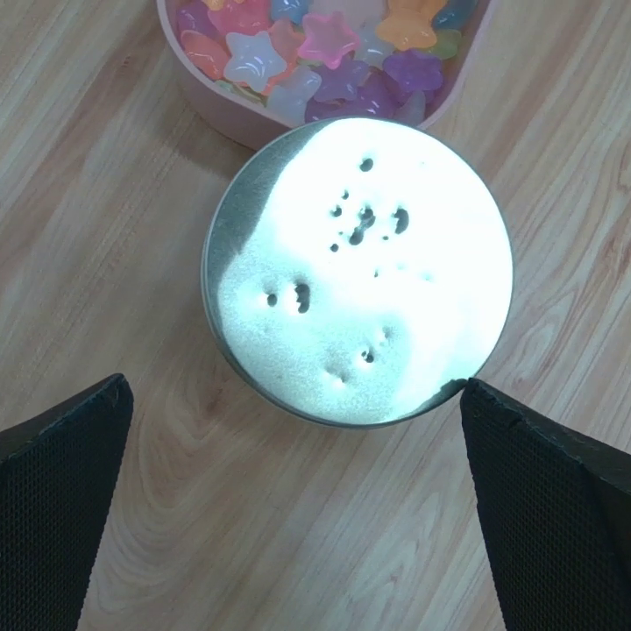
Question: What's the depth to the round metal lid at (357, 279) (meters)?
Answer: The round metal lid at (357, 279) sits 0.148 m from the camera.

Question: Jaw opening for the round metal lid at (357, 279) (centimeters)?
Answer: In reality, the round metal lid at (357, 279) is 8.1 cm wide.

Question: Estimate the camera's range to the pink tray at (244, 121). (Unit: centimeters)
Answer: Relative to the camera, the pink tray at (244, 121) sits at a depth of 18.7 cm.

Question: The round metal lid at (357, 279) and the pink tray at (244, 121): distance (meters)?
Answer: The actual distance between the round metal lid at (357, 279) and the pink tray at (244, 121) is close to 0.075 m.

